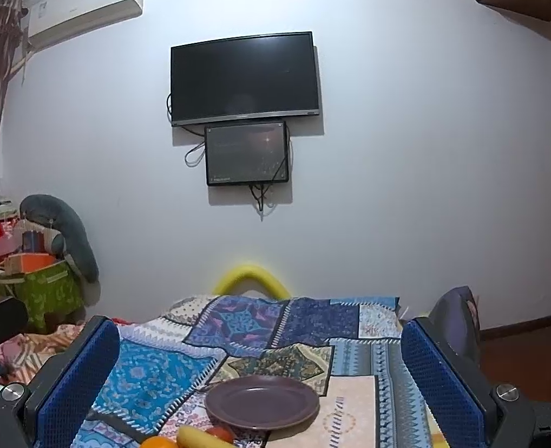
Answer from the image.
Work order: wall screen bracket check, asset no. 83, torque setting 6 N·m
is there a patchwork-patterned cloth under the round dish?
Yes, the dish is sitting on a patchwork-patterned cloth.
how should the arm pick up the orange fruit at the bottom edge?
gentle grip, don't squeeze or bruise it
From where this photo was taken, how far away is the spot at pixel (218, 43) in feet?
4.8
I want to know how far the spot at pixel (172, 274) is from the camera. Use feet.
5.5
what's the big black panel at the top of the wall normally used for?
watching video or showing a display
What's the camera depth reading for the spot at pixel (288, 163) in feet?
5.2
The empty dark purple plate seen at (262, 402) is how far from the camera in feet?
1.7
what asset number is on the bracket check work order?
asset no. 83
